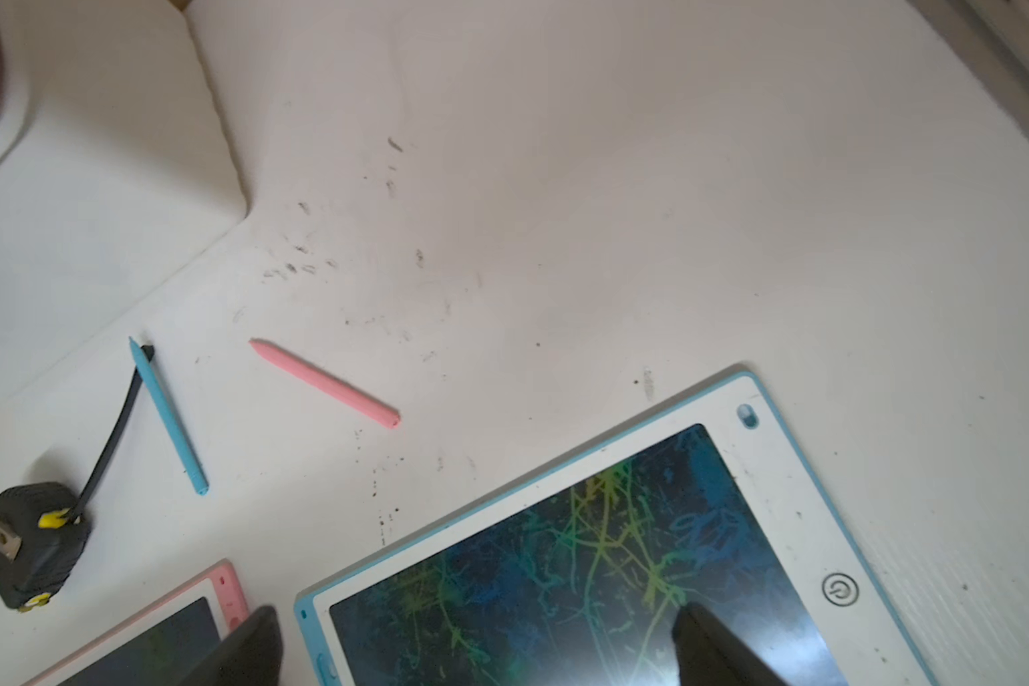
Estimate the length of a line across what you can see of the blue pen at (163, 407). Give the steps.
Actual size ≈ 12.0 cm
Edges: (130, 338), (205, 494)
Size in pixels = √((205 - 130)² + (494 - 338)²) = 173 px
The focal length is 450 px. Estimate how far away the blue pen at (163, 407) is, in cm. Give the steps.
Distance = focal length × actual size / size in pixels = 450 × 12.0 / 173 = 31.2 cm
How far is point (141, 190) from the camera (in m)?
0.237
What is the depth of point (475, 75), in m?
0.254
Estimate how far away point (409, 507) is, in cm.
25.4
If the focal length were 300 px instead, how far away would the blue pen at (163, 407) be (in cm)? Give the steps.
Distance = focal length × actual size / size in pixels = 300 × 12.0 / 173 = 20.8 cm
